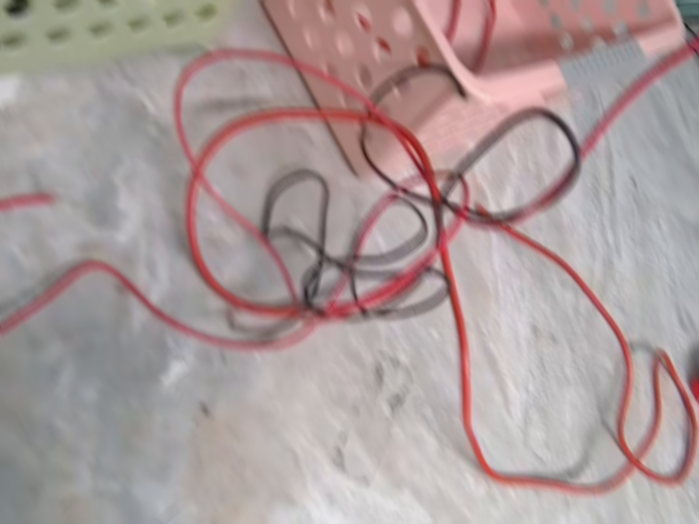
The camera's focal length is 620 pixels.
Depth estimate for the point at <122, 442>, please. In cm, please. 20.8 centimetres
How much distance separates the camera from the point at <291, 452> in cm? 23.4 centimetres
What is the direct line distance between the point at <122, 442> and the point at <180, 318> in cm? 4.7 centimetres
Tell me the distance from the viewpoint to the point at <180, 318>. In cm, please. 23.4 centimetres
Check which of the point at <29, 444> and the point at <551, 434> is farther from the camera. the point at <551, 434>
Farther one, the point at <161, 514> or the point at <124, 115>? the point at <124, 115>
